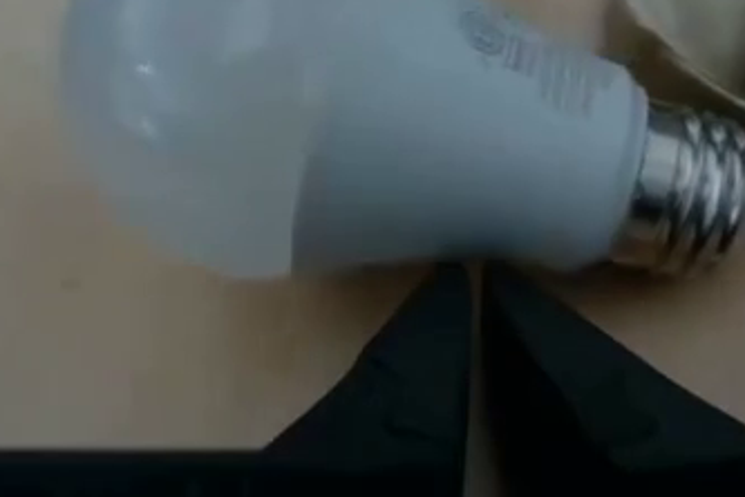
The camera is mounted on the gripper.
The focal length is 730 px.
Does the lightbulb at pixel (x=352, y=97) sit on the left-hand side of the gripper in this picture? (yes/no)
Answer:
Yes.
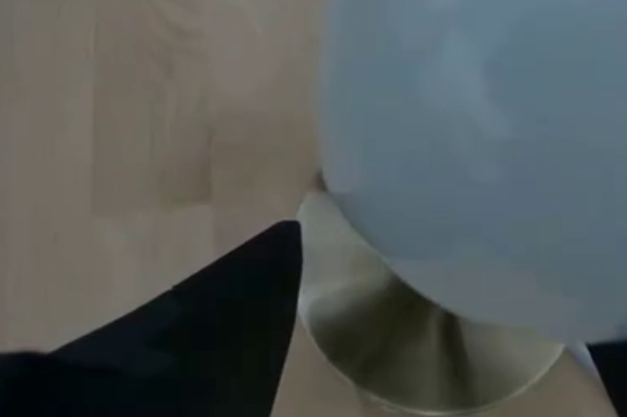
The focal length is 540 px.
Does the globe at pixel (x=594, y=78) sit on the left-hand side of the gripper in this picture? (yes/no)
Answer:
No.
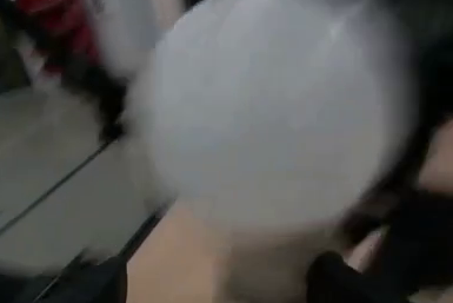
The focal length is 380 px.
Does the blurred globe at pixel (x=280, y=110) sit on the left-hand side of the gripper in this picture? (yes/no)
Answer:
No.
